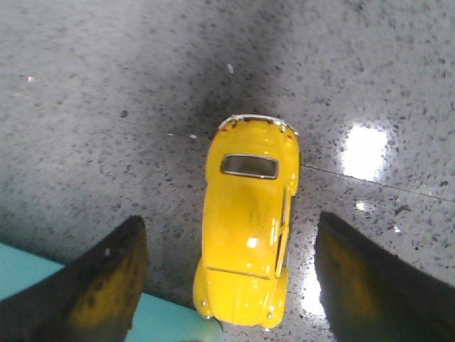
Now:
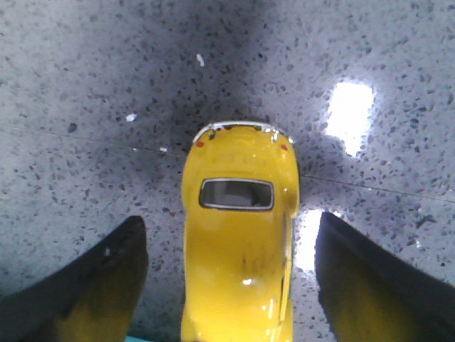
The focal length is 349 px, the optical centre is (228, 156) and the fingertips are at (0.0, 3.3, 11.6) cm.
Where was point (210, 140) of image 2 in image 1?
[232, 127]
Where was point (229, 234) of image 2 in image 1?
[241, 194]
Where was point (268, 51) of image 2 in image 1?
[283, 65]
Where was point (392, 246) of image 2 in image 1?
[374, 229]
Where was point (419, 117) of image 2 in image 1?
[399, 123]
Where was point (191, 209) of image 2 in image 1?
[213, 177]
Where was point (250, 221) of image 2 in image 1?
[258, 187]
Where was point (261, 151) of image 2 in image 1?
[271, 137]
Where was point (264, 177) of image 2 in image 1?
[272, 155]
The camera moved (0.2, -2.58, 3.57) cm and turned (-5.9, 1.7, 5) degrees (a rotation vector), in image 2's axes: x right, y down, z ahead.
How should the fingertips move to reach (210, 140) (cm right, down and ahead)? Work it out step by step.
Same point in image 1: (232, 127)
Lens distortion: small
Corrected for the turn = (232, 127) rotated by (5.9, -1.7, -5) degrees = (217, 91)
Disparity in y = 91 - 140 = -49 px
Pixels from centre = 91 - 156 = -65 px
Depth = (focal length × move down - pixels from centre × move ahead) / disparity = (349 × (-2.58) - (-65) × 3.57) / (-49) = (-900.42 - (-232.05)) / (-49) = -668.37 / (-49) = 13.6 cm
Right of the camera = (x - centre x) × depth / focal length = (210 - 228) × 13.6 / 349 = -0.7 cm
Down from the camera = (y - centre y) × depth / focal length = (140 - 156) × 13.6 / 349 = -0.6 cm
From the fingertips = (right, down, depth) - fingertips = (-0.7, -0.6, 13.6) - (0.0, 3.3, 11.6) = (-0.7, -3.9, 2.0) cm
If I closed now, would that point be between the fingertips? no
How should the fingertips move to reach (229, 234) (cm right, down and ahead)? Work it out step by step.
Same point in image 1: (241, 194)
Lens distortion: small
Corrected for the turn = (241, 194) rotated by (5.9, -1.7, -5) degrees = (232, 157)
Disparity in y = 157 - 234 = -77 px
Pixels from centre = 157 - 156 = 1 px
Depth = (focal length × move down - pixels from centre × move ahead) / disparity = (349 × (-2.58) - 1 × 3.57) / (-77) = (-900.42 - 3.57) / (-77) = -903.99 / (-77) = 11.7 cm
Right of the camera = (x - centre x) × depth / focal length = (229 - 228) × 11.7 / 349 = 0.0 cm
Down from the camera = (y - centre y) × depth / focal length = (234 - 156) × 11.7 / 349 = 2.6 cm
From the fingertips = (right, down, depth) - fingertips = (0.0, 2.6, 11.7) - (0.0, 3.3, 11.6) = (0.0, -0.7, 0.1) cm
If I closed now, would that point be between the fingertips? yes
